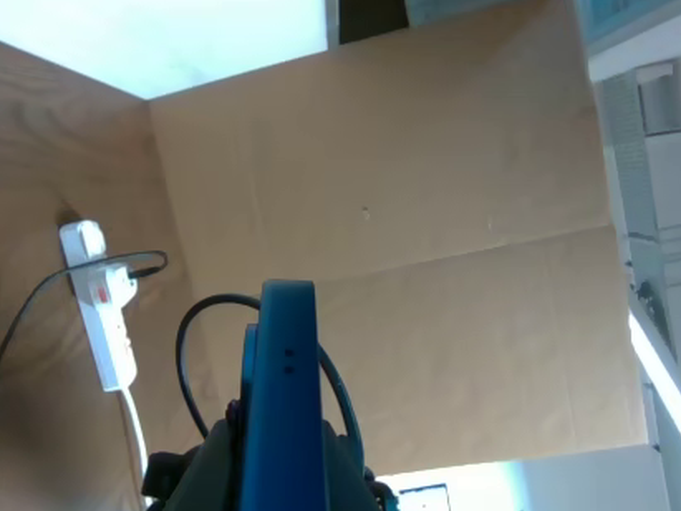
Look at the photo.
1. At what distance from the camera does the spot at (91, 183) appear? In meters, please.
It's about 0.701 meters away.
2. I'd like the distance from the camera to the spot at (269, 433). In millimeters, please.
Close to 69 millimeters.
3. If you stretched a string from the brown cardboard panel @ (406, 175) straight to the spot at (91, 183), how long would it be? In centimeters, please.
The distance is about 52.9 centimeters.
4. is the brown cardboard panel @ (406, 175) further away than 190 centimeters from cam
no
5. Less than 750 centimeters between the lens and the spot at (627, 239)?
yes
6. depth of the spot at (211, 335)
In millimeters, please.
Roughly 1039 millimeters from the viewpoint.
